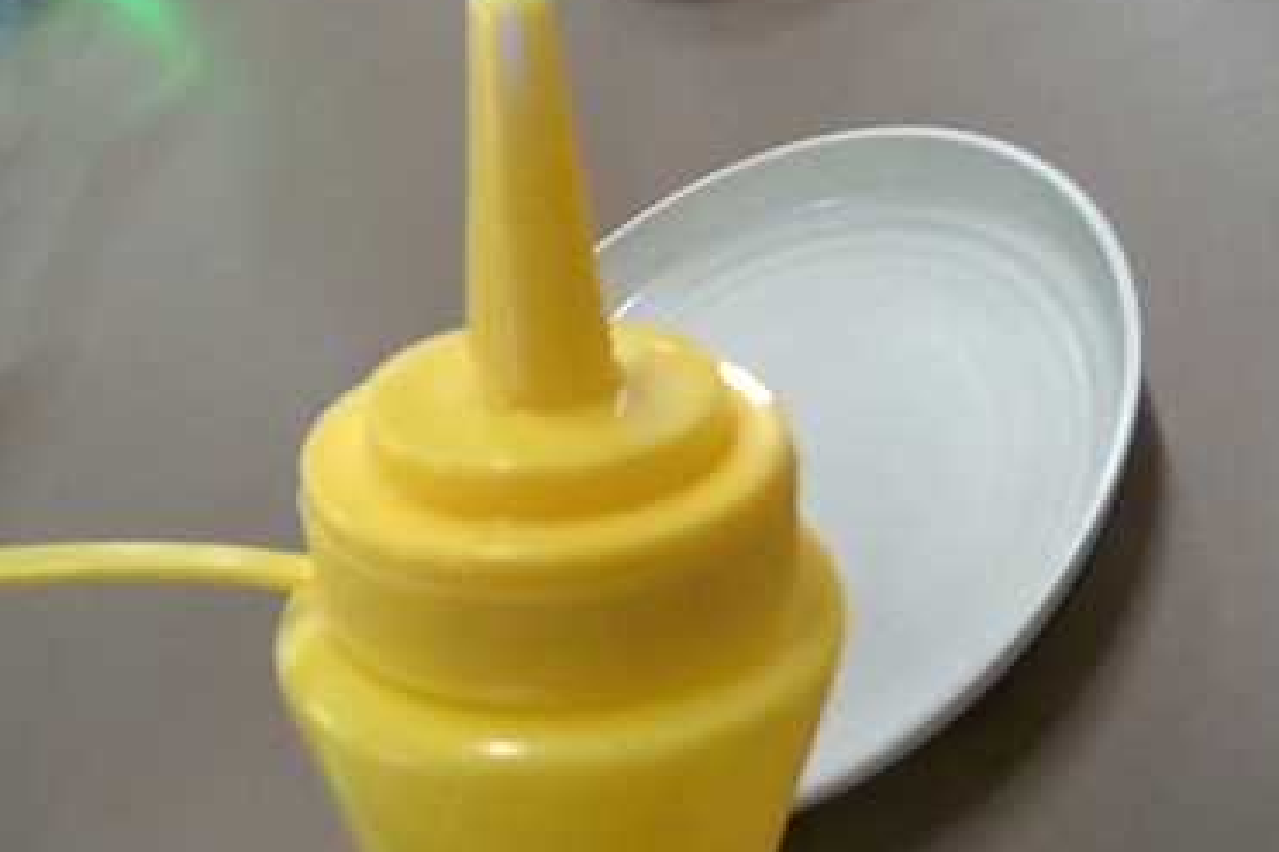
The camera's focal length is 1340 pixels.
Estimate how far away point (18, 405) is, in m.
0.60
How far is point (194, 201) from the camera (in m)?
0.63
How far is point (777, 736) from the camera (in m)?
0.09
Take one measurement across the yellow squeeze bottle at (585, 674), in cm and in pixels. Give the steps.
Actual span ≈ 3.7 cm
Edge pixels: (321, 761), (839, 592)
Apparent span = √((839 - 321)² + (761 - 592)²) = 545 px
